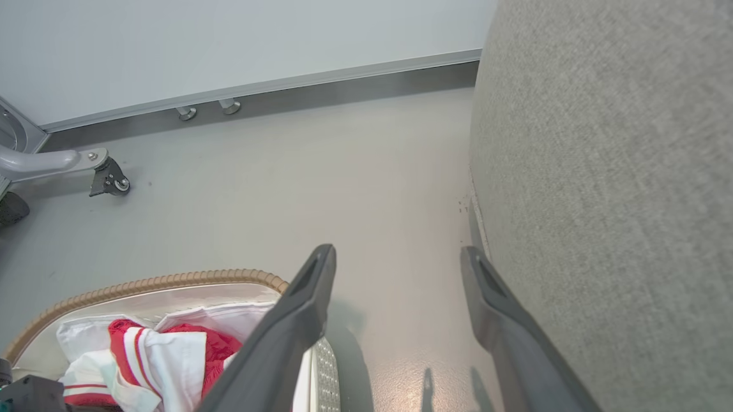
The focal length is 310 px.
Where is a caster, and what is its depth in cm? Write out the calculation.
Location: (112, 183)
Opposite edges: (109, 157), (109, 193)
Size in the image = 193 - 157 = 36 px
True size ≈ 6.4 cm
Distance from the camera = focal length * true size / size in the image = 310 * 6.4 / 36 = 55.1 cm
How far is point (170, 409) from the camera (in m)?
0.250
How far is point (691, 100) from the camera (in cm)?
8.8
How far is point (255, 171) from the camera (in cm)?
54.5
